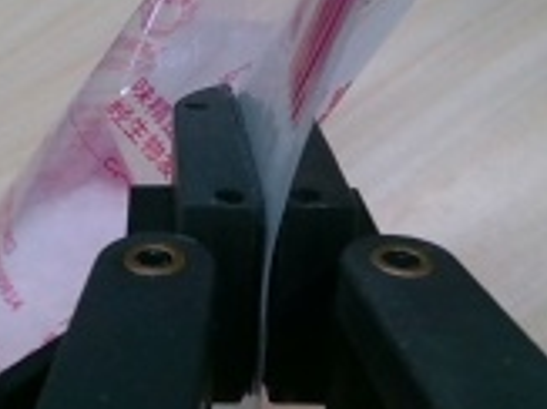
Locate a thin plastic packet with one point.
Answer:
[216, 65]

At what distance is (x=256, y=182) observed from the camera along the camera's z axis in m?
0.090

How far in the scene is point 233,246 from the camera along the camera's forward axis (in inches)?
3.33

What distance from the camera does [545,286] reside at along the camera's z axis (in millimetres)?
215

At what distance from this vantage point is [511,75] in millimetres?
263

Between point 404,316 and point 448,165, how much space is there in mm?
180

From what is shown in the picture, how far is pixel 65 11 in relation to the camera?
30.8 centimetres

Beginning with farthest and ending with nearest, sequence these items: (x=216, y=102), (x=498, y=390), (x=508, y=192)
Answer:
(x=508, y=192)
(x=216, y=102)
(x=498, y=390)

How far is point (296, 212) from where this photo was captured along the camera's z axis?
3.31 inches

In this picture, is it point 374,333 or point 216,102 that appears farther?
point 216,102

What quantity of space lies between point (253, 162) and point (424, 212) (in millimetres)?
146

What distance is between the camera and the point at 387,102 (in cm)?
26.1

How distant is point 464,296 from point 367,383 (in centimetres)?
1.4

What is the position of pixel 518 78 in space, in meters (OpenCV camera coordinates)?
(0.084, -0.044, 0.262)

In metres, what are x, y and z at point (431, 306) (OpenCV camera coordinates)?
(0.014, 0.009, 0.071)

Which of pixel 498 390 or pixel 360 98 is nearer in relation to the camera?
pixel 498 390

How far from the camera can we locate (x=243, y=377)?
8.7cm
